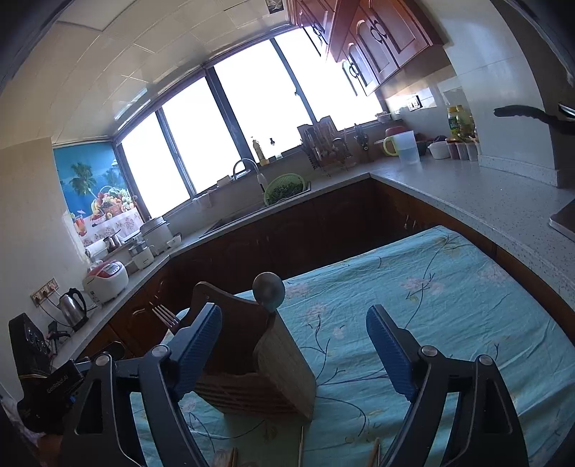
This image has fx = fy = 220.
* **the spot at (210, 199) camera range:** 1.80 m.
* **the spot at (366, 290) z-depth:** 0.39 m.
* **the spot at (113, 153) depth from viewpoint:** 1.71 m.
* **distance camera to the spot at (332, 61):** 1.32 m.
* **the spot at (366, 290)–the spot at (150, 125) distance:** 2.49 m.
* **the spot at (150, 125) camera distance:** 1.71 m.
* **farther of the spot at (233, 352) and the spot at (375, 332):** The spot at (233, 352).
